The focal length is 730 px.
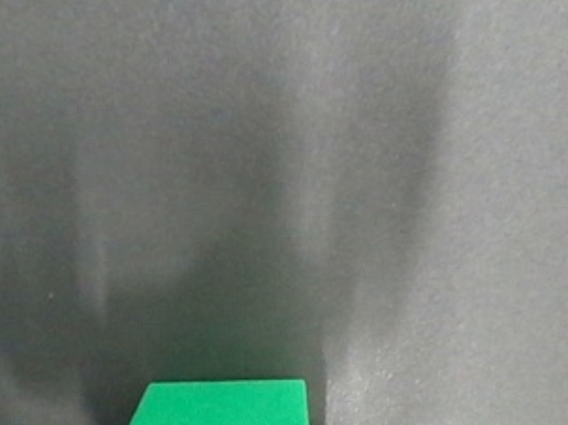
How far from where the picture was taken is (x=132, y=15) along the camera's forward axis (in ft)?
0.471

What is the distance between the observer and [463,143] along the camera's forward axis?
0.155 metres

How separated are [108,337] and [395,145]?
0.075 m

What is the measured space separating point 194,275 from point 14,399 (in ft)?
0.166

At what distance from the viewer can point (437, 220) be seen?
0.519 ft

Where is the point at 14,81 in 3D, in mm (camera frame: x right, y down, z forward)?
(-54, -26, 145)

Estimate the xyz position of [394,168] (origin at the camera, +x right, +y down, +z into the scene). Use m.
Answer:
(0.023, -0.009, 0.155)

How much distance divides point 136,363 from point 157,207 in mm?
36

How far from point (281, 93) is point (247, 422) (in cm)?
6.6

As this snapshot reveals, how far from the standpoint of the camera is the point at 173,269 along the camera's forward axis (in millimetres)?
157

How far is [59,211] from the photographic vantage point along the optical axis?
0.500 feet

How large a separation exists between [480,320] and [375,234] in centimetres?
3.2

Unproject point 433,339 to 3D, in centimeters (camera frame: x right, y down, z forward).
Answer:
(3.4, 2.9, 16.5)

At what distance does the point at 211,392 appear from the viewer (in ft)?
0.512

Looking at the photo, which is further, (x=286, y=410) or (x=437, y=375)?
(x=437, y=375)

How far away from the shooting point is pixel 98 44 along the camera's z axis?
0.474ft

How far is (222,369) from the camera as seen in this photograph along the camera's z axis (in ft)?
0.537

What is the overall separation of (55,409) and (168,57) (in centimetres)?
8.3

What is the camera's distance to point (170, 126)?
0.490ft
